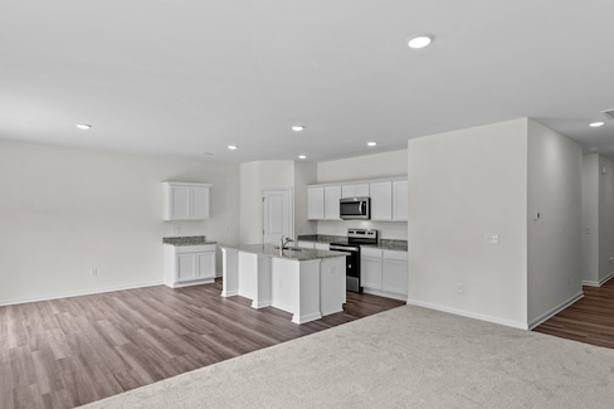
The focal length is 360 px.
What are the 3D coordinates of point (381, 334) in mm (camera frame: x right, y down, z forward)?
(874, 1515, 4176)

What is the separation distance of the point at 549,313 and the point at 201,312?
478cm

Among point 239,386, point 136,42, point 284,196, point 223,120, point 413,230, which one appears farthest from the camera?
point 284,196

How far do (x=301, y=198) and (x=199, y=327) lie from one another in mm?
3940

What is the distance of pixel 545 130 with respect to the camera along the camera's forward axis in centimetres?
480

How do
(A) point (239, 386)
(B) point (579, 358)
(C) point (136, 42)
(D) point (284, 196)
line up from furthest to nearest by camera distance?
(D) point (284, 196) > (B) point (579, 358) > (A) point (239, 386) > (C) point (136, 42)

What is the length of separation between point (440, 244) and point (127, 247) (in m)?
5.45

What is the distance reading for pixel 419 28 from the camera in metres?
2.31

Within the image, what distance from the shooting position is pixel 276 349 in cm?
376

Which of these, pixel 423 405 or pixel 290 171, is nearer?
pixel 423 405

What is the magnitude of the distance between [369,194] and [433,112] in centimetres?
263

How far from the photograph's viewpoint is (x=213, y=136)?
5359mm

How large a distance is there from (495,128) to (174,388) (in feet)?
15.1

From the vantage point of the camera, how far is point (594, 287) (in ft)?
22.1

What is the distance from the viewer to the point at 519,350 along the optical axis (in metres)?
3.67

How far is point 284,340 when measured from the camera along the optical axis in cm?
404

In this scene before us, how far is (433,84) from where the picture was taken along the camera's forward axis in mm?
3300

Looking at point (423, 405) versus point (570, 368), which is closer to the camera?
point (423, 405)

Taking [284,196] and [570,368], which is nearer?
[570,368]

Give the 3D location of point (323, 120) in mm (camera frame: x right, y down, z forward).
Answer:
(209, -1025, 4494)

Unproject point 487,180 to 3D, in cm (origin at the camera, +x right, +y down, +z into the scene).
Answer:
(233, -30, 472)

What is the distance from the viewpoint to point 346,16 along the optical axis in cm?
219

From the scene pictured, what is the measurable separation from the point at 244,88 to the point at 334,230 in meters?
4.85
